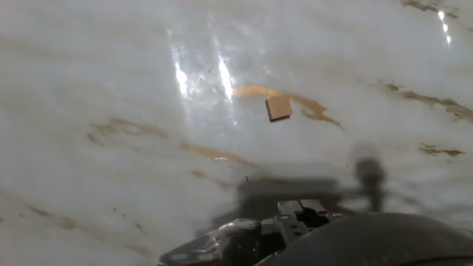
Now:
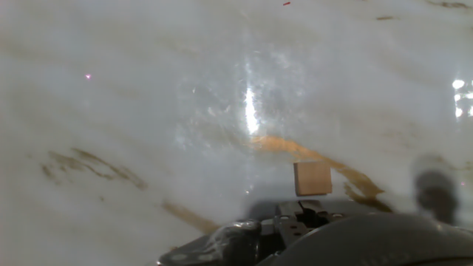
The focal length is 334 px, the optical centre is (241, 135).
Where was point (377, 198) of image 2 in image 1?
[323, 114]
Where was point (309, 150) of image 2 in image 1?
[274, 90]
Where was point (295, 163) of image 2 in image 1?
[266, 100]
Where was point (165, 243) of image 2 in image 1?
[188, 171]
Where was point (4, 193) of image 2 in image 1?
[63, 159]
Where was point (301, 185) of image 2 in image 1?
[272, 112]
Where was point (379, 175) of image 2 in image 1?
[322, 98]
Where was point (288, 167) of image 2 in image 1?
[262, 104]
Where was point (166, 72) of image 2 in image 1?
[164, 52]
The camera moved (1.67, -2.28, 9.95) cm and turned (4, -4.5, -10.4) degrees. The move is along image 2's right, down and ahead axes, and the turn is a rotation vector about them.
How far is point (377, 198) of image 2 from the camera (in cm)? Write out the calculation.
Same point in image 1: (323, 114)
Lens distortion: small
With the camera's turn undone = (323, 114) rotated by (-4, 4.5, 10.4) degrees = (352, 155)
Parallax in y = 155 - 198 = -43 px
Pixels from centre = 155 - 135 = 20 px
Depth = (focal length × move down - pixels from centre × move ahead) / parallax = (334 × (-2.28) - 20 × 9.95) / (-43) = (-761.52 - 199) / (-43) = -960.52 / (-43) = 22.3 cm
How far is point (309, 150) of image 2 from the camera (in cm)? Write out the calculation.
Same point in image 1: (274, 90)
Lens distortion: small
With the camera's turn undone = (274, 90) rotated by (-4, 4.5, 10.4) degrees = (306, 122)
Parallax in y = 122 - 150 = -28 px
Pixels from centre = 122 - 135 = -13 px
Depth = (focal length × move down - pixels from centre × move ahead) / parallax = (334 × (-2.28) - (-13) × 9.95) / (-28) = (-761.52 - (-129.35)) / (-28) = -632.17 / (-28) = 22.6 cm
